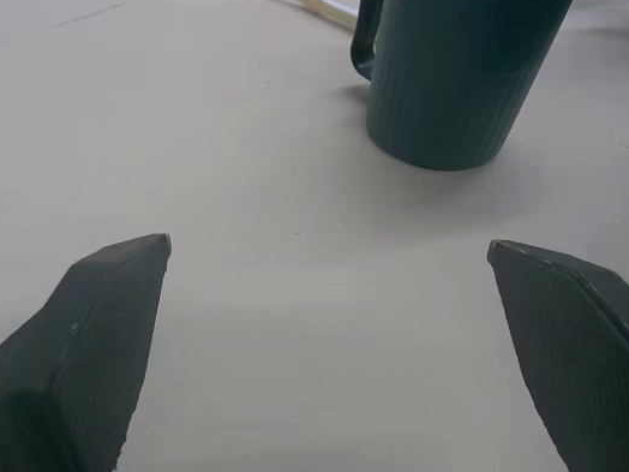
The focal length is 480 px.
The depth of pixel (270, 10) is 13.4 in.
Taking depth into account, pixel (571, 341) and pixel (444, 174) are 6.3 in apart.
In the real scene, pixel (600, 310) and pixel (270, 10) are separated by 13.0 in, point to point.
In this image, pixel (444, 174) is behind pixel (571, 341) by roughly 6.0 in.
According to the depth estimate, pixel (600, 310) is 2.7 in from the camera.
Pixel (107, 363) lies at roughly 2.8 in from the camera.
